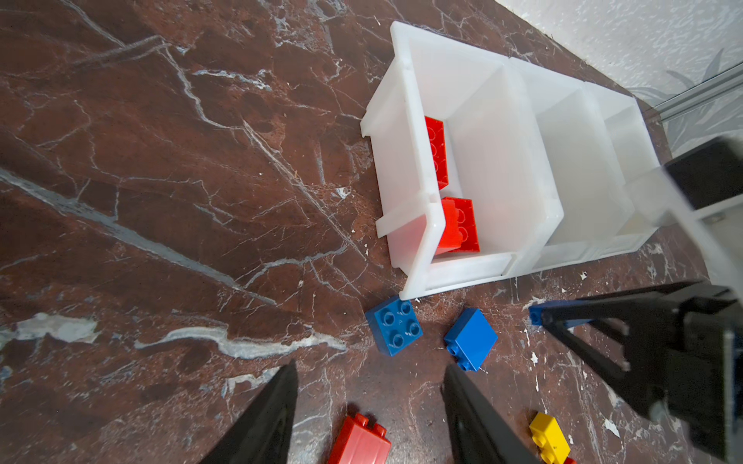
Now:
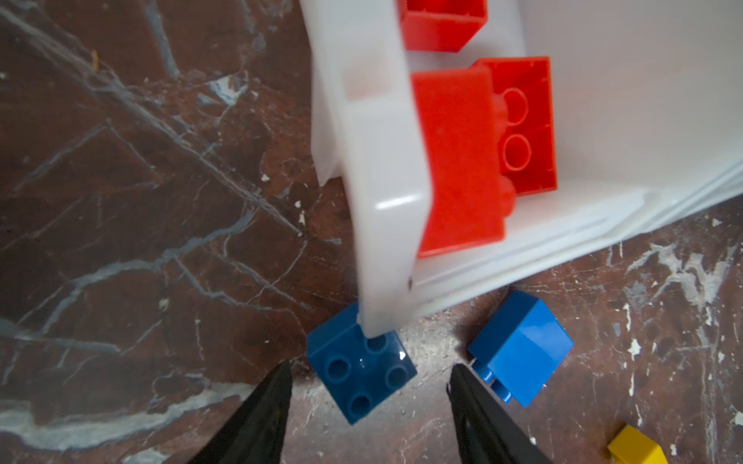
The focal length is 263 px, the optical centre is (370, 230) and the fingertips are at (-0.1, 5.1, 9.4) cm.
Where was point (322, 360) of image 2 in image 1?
[382, 314]
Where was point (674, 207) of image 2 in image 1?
[522, 261]
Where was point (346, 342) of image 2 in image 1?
[392, 308]
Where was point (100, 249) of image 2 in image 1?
[279, 251]
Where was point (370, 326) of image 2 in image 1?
[412, 287]
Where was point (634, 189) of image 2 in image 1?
[507, 252]
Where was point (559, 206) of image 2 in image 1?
[480, 255]
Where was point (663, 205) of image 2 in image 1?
[518, 259]
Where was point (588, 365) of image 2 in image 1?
[509, 364]
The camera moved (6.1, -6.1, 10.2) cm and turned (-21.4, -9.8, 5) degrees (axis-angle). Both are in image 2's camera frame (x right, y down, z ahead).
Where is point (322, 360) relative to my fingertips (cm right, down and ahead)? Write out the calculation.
In image 1: (382, 314)
Lens distortion: small
Corrected for the turn = (382, 314) rotated by (21.4, 9.8, -5) degrees = (430, 210)
Shift in y = 210 − 360 = -150 px
Pixels from centre = 210 − 230 = -20 px
Depth = (focal length × move down − pixels from centre × move ahead) ÷ shift = (263 × (-6.1) − (-20) × 10.2) ÷ (-150) = (-1604.3 − (-204)) ÷ (-150) = -1400.3 ÷ (-150) = 9.3 cm
Right of the camera ≈ -1.7 cm
Down from the camera ≈ 4.4 cm
From the fingertips = (right, down, depth) − fingertips = (-1.7, 4.4, 9.3) − (-0.1, 5.1, 9.4) = (-1.6, -0.7, -0.1) cm
Would closing now pinch that exact spot? yes
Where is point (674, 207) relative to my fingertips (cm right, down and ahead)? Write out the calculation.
In image 1: (522, 261)
Lens distortion: small
Corrected for the turn = (522, 261) rotated by (21.4, 9.8, -5) degrees = (595, 140)
Shift in x = 595 − 674 = -79 px
Pixels from centre = 595 − 370 = 225 px
Depth = (focal length × move right − pixels from centre × move ahead) ÷ shift = (263 × 6.1 − 225 × 10.2) ÷ (-79) = (1604.3 − 2295) ÷ (-79) = -690.7 ÷ (-79) = 8.7 cm
Right of the camera = (x − centre x) × depth ÷ focal length = (674 − 370) × 8.7 ÷ 263 = 10.1 cm
Down from the camera = (y − centre y) × depth ÷ focal length = (207 − 230) × 8.7 ÷ 263 = -0.8 cm
From the fingertips = (right, down, depth) − fingertips = (10.1, -0.8, 8.7) − (-0.1, 5.1, 9.4) = (10.2, -5.9, -0.7) cm
Would closing now pinch that exact spot? no
